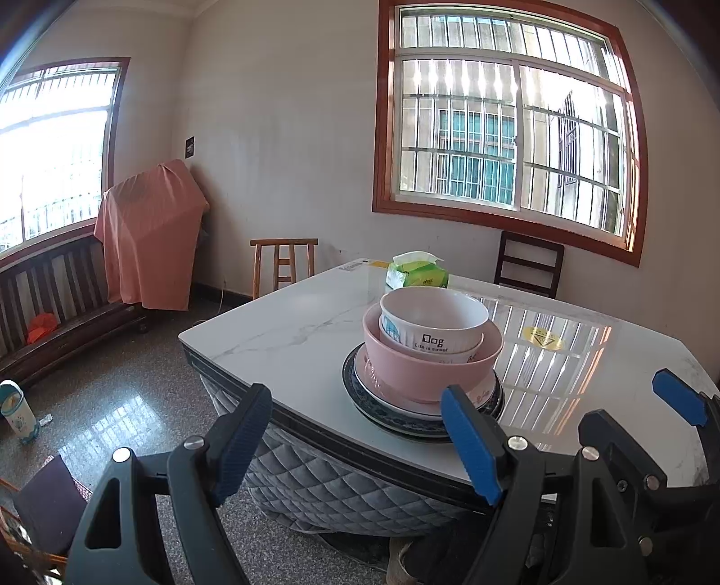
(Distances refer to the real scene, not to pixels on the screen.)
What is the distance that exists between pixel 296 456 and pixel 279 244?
1363 millimetres

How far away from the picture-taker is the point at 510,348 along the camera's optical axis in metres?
0.439

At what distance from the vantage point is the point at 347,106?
128.2 centimetres

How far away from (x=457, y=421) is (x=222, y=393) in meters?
0.417

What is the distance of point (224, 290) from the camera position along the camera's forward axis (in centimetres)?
225.5

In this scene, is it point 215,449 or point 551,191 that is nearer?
point 215,449

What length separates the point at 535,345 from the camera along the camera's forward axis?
0.446 metres

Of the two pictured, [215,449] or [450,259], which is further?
[450,259]

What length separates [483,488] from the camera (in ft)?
0.213

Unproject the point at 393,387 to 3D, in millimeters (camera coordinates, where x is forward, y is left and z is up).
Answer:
(261, -37, -75)

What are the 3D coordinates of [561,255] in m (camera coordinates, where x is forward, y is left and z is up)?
(1.048, -1.004, 0.271)

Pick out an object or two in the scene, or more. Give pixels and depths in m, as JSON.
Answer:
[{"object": "wooden stool", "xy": [284, 266], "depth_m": 1.649}, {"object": "white marble table", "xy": [293, 324], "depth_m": 0.502}, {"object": "dark chair", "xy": [529, 266], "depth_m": 1.145}, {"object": "pink bowl", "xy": [428, 374], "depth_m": 0.227}, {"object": "green tissue pack", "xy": [416, 275], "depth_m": 0.648}, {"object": "orange cloth", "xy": [151, 234], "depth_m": 1.541}]

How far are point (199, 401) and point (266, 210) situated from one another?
131.6 cm

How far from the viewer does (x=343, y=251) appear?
162.4 cm

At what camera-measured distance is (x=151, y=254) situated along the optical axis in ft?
5.186

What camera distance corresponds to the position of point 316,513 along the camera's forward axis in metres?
0.493

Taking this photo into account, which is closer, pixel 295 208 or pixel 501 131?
pixel 501 131

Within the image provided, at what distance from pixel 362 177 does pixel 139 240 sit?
159.5 cm
